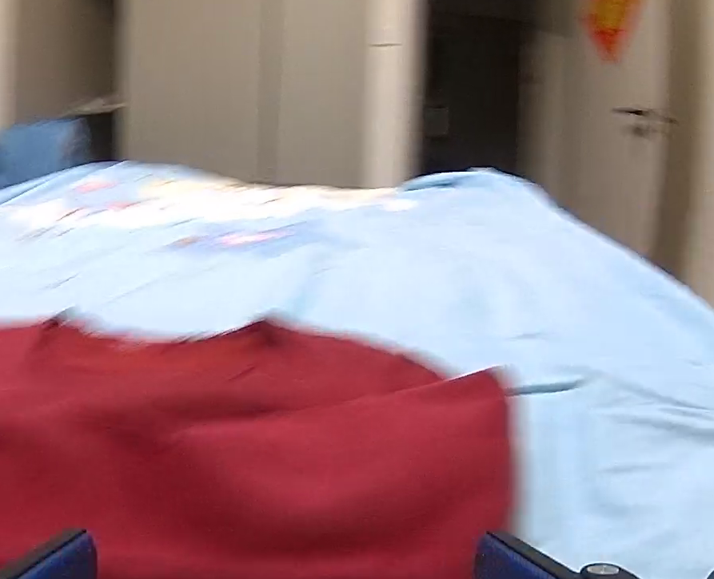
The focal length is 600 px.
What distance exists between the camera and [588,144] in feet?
8.18

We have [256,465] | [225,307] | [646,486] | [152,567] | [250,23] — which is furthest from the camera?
[250,23]

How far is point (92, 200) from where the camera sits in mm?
1386

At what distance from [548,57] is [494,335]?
391.1cm

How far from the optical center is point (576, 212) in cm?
267.5

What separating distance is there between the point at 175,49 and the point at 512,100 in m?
2.42

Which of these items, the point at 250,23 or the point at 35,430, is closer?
the point at 35,430

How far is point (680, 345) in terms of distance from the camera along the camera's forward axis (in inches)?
17.76

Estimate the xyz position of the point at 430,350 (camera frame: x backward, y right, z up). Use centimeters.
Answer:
(-43.2, 5.4, -4.4)

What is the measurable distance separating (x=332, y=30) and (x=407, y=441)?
9.183 ft

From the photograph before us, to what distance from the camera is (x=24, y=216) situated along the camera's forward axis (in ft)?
3.78

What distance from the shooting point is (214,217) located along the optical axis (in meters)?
1.05

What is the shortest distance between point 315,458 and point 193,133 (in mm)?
2888

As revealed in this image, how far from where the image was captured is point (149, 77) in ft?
9.26

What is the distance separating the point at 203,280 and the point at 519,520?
17.25 inches

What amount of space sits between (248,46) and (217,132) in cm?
46.8

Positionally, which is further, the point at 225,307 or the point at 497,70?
the point at 497,70

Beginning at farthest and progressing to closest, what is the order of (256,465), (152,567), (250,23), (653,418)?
(250,23) > (653,418) > (256,465) > (152,567)

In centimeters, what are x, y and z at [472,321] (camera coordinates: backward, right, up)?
(-49.5, 9.7, -2.5)

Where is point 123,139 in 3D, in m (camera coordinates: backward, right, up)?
(-2.908, -1.197, 0.832)

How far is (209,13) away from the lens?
2.73m

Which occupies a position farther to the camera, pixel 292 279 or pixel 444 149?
pixel 444 149

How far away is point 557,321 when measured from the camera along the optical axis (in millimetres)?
495
